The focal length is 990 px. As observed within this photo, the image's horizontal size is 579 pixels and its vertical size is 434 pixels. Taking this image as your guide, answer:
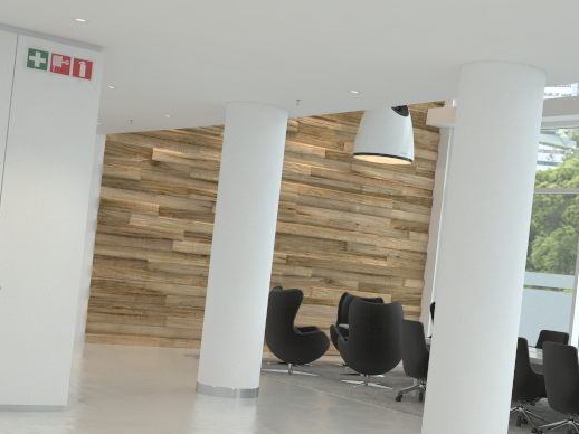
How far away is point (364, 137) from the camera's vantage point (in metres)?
13.8

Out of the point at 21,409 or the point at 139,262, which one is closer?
the point at 21,409

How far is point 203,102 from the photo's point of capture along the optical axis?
11.0 m

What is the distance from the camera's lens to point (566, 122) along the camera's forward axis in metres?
15.9

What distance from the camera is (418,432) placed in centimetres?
920

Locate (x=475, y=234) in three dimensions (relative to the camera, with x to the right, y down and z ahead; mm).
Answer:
(1374, 125, 7245)

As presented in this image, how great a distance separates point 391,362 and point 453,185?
18.1 feet

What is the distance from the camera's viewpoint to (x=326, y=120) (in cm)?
1699

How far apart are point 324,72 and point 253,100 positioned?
2015mm

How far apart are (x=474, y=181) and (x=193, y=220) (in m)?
9.00

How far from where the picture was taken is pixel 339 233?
17070 mm

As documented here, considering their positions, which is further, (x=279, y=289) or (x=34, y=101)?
(x=279, y=289)

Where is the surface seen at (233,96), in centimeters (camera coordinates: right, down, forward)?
(-57, -123, 1040)

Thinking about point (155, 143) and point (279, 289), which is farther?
point (155, 143)

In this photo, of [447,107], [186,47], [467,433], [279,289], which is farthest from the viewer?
[447,107]

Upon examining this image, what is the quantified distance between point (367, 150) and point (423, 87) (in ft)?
16.7

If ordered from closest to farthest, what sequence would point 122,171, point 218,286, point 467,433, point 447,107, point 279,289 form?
1. point 467,433
2. point 218,286
3. point 279,289
4. point 122,171
5. point 447,107

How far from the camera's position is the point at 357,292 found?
1728 centimetres

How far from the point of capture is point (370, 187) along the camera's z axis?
17403 millimetres

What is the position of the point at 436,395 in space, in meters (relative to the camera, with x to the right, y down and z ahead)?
(1.10, 1.33, 7.30)

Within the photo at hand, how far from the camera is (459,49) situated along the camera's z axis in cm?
713

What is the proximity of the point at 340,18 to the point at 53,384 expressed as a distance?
157 inches

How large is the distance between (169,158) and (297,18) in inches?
351
